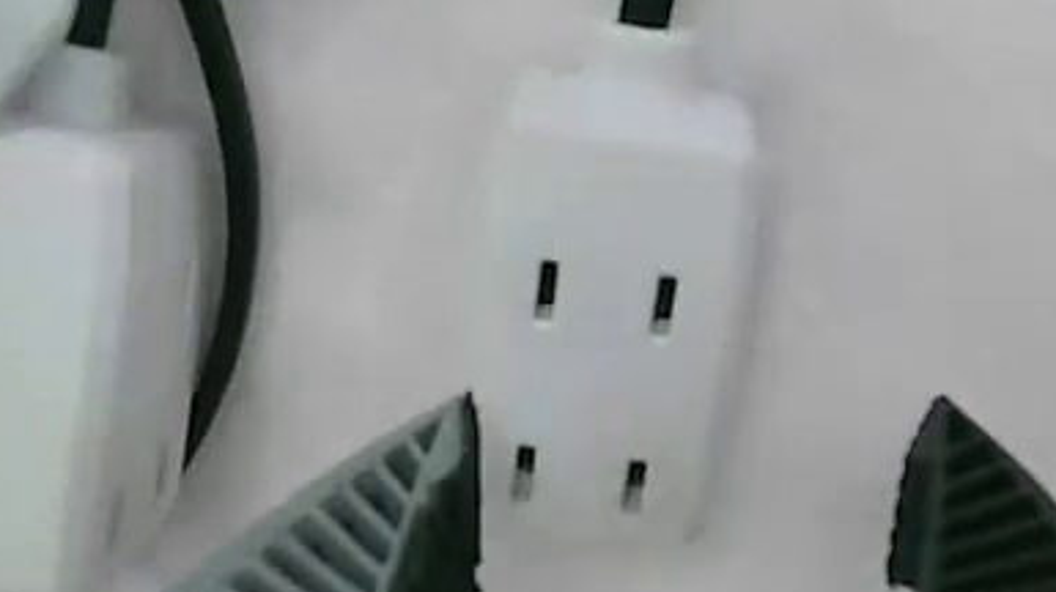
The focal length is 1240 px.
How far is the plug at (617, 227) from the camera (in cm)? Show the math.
True size ≈ 5.8 cm
Edge pixels: (594, 537), (633, 29)
Size in the image = √((633 − 594)² + (537 − 29)²) = 509 px
Distance = focal length × true size ÷ size in the image = 1240 × 5.8 ÷ 509 = 14.1 cm
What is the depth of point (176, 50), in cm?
14.1
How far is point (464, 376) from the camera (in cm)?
15.6
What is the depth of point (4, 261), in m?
0.121
